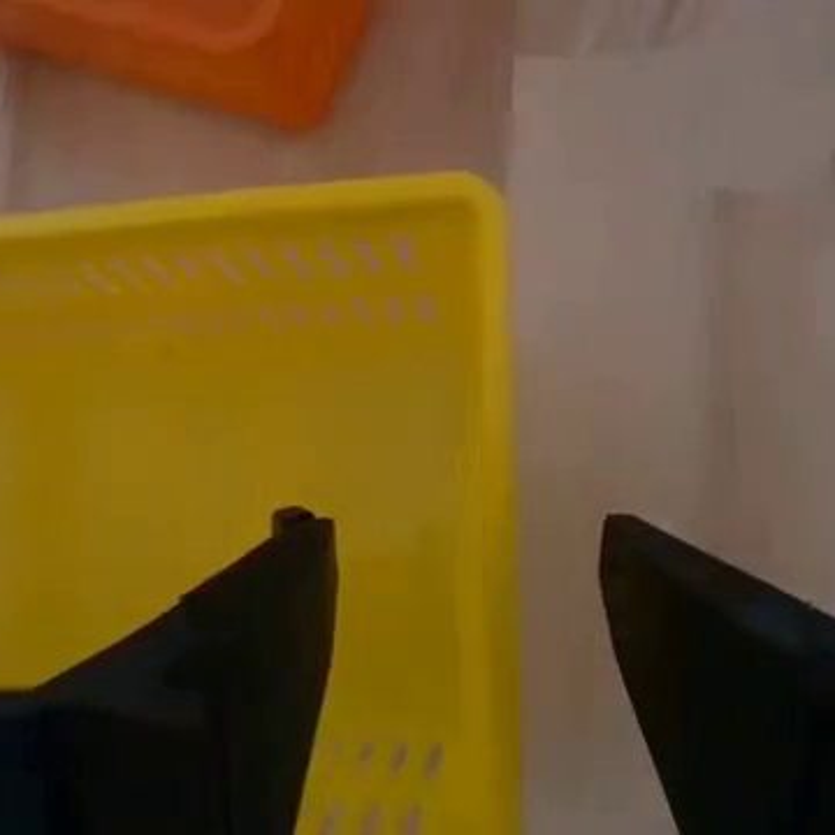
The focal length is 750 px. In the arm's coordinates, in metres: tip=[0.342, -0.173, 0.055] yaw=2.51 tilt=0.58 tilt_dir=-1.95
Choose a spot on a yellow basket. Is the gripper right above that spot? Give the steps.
Yellow basket: at (40, 395)
Going straight down, the gripper lands at: (491, 559)
Error right in the picture ≈ -0.116 m
Error up in the picture ≈ 0.043 m
Picture right, in the arm's axes = (cos(yaw), sin(yaw)) = (cos(2.51), sin(2.51)) = (-0.807, 0.590)
Picture up, in the arm's axes = (-sin(yaw), cos(yaw)) = (-0.590, -0.807)
Move = error right · picture right + error up · picture up = -0.116 · (-0.807, 0.590) + 0.043 · (-0.590, -0.807) = (0.068, -0.103) m
New position = tip + move = (0.342, -0.173) + (0.068, -0.103) = (0.410, -0.276) m
Distance to move = √(0.068² + (-0.103)²) = 0.123 m
Lined up (within 0.02 m)? 0.123 ≥ 0.02, so no
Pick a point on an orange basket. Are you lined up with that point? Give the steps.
Orange basket: at (251, 56)
Going straight down, the gripper lands at: (491, 559)
Error right in the picture ≈ -0.044 m
Error up in the picture ≈ 0.098 m
Picture right, in the arm's axes = (cos(yaw), sin(yaw)) = (cos(2.51), sin(2.51)) = (-0.807, 0.590)
Picture up, in the arm's axes = (-sin(yaw), cos(yaw)) = (-0.590, -0.807)
Move = error right · picture right + error up · picture up = -0.044 · (-0.807, 0.590) + 0.098 · (-0.590, -0.807) = (-0.022, -0.105) m
New position = tip + move = (0.342, -0.173) + (-0.022, -0.105) = (0.320, -0.278) m
Distance to move = √((-0.022)² + (-0.105)²) = 0.107 m
Lined up (within 0.02 m)? 0.107 ≥ 0.02, so no
